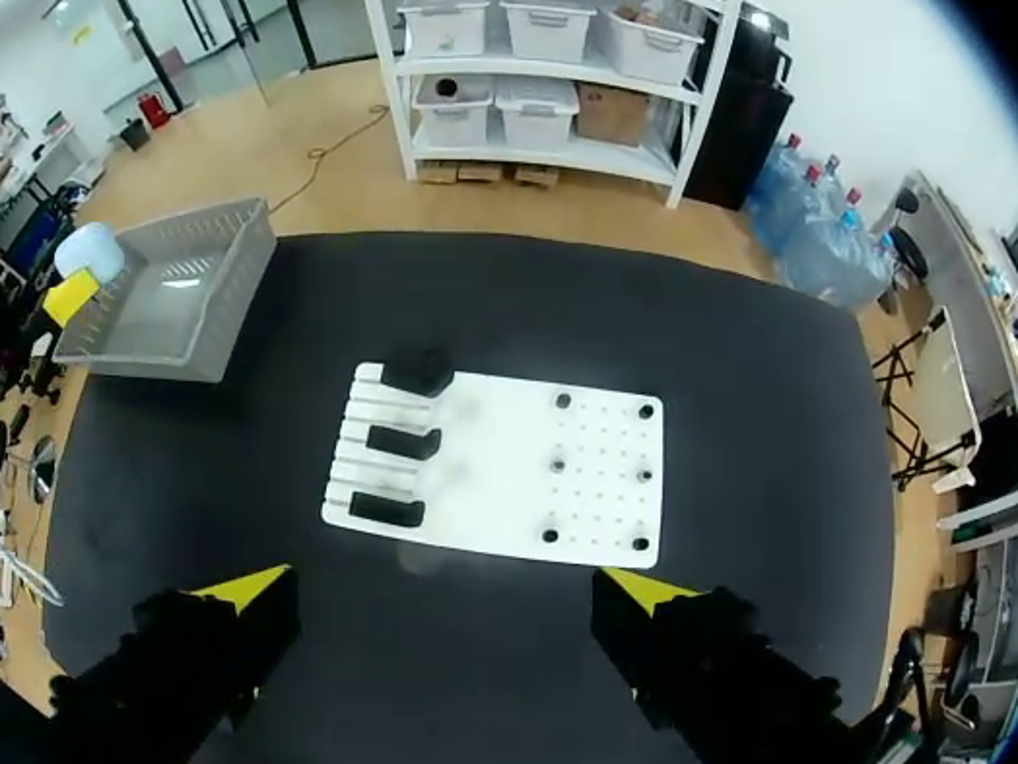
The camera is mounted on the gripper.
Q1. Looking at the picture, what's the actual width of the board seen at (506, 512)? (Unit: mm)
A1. The estimated width of the board seen at (506, 512) is 158 millimetres.

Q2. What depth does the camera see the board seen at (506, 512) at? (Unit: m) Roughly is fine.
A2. The camera sees the board seen at (506, 512) at a depth of 0.34 metres.

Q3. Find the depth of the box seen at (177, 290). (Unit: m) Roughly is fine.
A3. Along the camera's viewing axis, the box seen at (177, 290) is 0.47 metres out.

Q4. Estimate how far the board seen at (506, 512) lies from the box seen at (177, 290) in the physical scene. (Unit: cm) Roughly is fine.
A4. The segment joining the box seen at (177, 290) and the board seen at (506, 512) has a length of 55 centimetres.

